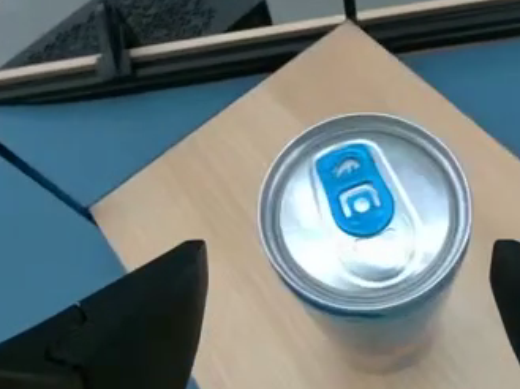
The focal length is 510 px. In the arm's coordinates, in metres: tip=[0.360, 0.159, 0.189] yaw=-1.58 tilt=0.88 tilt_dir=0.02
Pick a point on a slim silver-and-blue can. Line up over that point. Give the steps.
Slim silver-and-blue can: at (364, 236)
Going straight down, the gripper lands at: (345, 295)
Error right in the picture ≈ 0.006 m
Error up in the picture ≈ 0.015 m
Picture right, in the arm's axes = (cos(yaw), sin(yaw)) = (cos(-1.58), sin(-1.58)) = (-0.009, -1.000)
Picture up, in the arm's axes = (-sin(yaw), cos(yaw)) = (1.000, -0.009)
Move = error right * picture right + error up * picture up = 0.006 * (-0.009, -1.000) + 0.015 * (1.000, -0.009) = (0.015, -0.006) m
Goal = tip + move = (0.360, 0.159) + (0.015, -0.006) = (0.375, 0.153) m
Distance to move = sqrt(0.015^2 + (-0.006)^2) = 0.016 m
Lined up to begin with (within 0.02 m)? 0.016 < 0.02, so yes
